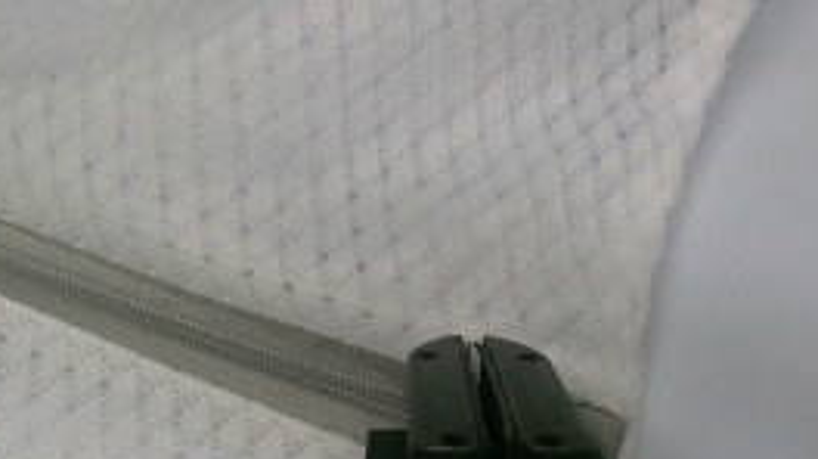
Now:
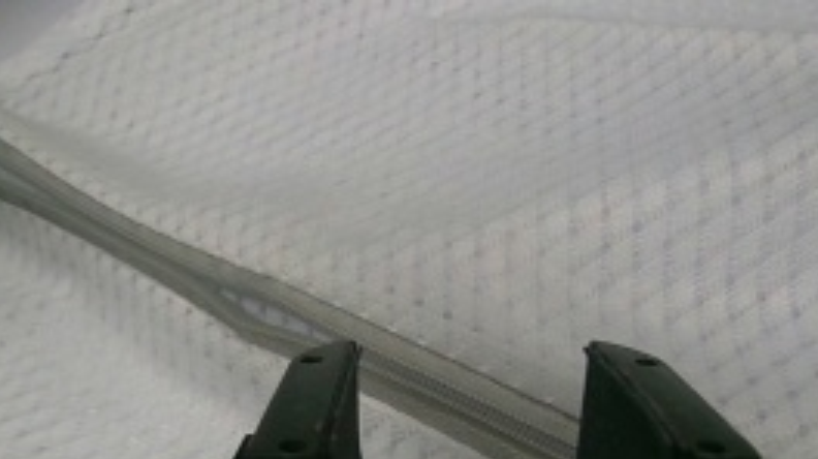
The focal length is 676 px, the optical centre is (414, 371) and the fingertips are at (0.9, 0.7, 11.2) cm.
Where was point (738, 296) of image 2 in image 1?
[392, 145]
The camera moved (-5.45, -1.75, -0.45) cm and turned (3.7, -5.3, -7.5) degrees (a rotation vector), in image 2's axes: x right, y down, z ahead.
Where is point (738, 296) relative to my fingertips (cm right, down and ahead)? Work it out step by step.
Same point in image 1: (392, 145)
Lens distortion: small
Without the rotation = (392, 145) rotated by (-3.7, 5.3, 7.5) degrees = (481, 195)
Parallax in x = 481 - 738 = -257 px
Pixels from centre = 481 - 414 = 67 px
Depth = (focal length * move right - pixels from centre * move ahead) / parallax = (676 * (-5.45) - 67 * (-0.45)) / (-257) = (-3684.2 - (-30.15)) / (-257) = -3654.05 / (-257) = 14.2 cm
Right of the camera = (x - centre x) * depth / focal length = (738 - 414) * 14.2 / 676 = 6.8 cm
Down from the camera = (y - centre y) * depth / focal length = (296 - 371) * 14.2 / 676 = -1.6 cm
Offset = (right, down, depth) - fingertips = (6.8, -1.6, 14.2) - (0.9, 0.7, 11.2) = (5.9, -2.3, 3.0) cm
Between the fingers? no
